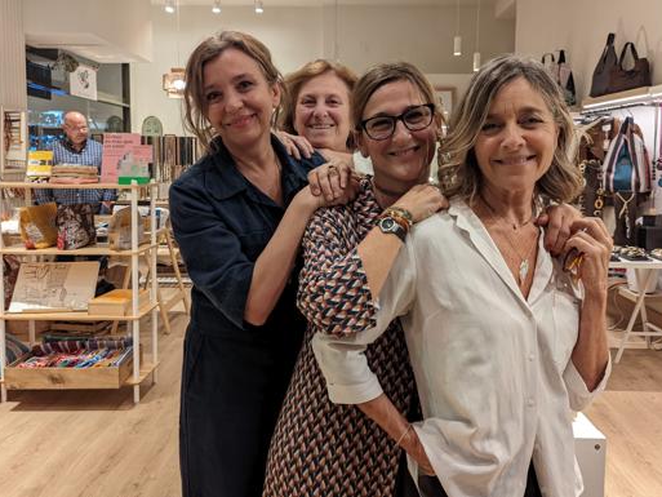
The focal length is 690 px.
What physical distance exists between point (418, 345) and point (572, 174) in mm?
477

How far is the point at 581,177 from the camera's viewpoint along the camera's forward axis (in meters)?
1.41

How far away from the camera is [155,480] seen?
3.39 metres

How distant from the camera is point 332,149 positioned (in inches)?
90.5

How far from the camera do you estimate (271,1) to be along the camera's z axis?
464 inches

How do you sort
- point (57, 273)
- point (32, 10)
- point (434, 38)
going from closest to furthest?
point (57, 273)
point (32, 10)
point (434, 38)

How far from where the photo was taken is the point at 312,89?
7.58 feet

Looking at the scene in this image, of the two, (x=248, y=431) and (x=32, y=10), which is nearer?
(x=248, y=431)

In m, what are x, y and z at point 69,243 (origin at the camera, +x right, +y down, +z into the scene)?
(-1.61, -0.03, 4.26)

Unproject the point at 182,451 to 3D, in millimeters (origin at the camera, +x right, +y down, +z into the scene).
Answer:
(-381, 520, 1774)

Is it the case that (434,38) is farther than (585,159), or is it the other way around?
(434,38)

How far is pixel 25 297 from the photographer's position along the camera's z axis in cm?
436

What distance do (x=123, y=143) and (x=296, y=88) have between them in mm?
2272

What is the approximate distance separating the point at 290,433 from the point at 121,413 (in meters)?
3.27

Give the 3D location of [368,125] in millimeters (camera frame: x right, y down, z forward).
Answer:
(72, -235, 1320)

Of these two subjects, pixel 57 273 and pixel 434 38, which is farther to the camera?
pixel 434 38

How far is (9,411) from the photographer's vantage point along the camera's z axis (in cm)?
434

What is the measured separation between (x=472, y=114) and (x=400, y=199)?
201mm

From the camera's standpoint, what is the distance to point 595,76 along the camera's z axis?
685 centimetres

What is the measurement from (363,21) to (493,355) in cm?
1172

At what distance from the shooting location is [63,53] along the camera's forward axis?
364 inches

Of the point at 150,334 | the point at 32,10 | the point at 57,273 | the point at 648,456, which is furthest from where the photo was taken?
the point at 32,10

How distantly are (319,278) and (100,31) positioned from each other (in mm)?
7903
